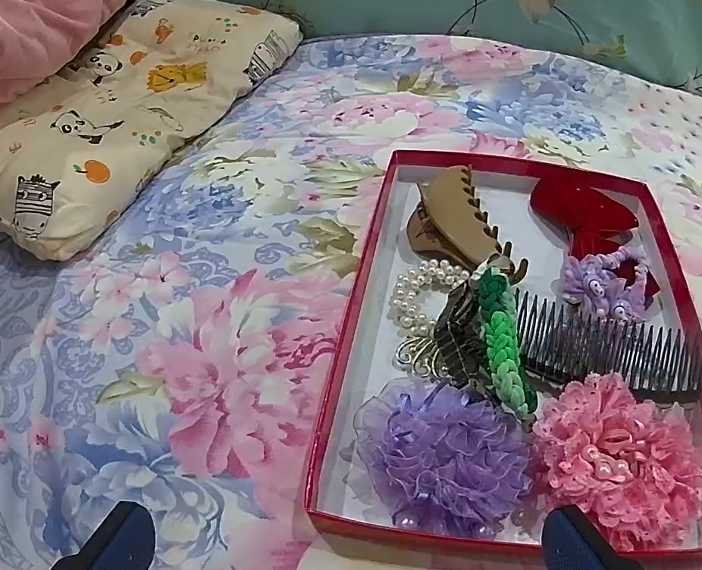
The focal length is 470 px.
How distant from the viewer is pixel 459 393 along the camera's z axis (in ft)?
0.687

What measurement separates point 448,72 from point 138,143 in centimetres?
33.8

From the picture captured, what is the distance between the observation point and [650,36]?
0.422 metres

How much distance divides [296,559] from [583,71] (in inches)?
21.66

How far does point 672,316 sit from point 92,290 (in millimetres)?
412

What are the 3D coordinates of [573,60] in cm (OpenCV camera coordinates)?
(25.3, -27.5, 46.0)

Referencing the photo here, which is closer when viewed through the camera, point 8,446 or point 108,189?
point 8,446

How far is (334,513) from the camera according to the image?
0.193 meters

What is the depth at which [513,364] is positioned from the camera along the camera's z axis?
0.204 m

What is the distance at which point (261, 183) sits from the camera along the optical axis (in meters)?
0.390

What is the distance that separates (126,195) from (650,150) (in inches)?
20.32

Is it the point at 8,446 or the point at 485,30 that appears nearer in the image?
the point at 8,446

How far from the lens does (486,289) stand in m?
0.228

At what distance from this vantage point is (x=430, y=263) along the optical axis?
0.965 feet

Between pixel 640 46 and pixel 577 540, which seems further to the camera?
pixel 640 46

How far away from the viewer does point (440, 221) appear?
0.294 m

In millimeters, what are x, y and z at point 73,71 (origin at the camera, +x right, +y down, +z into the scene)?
(-327, -276, 455)
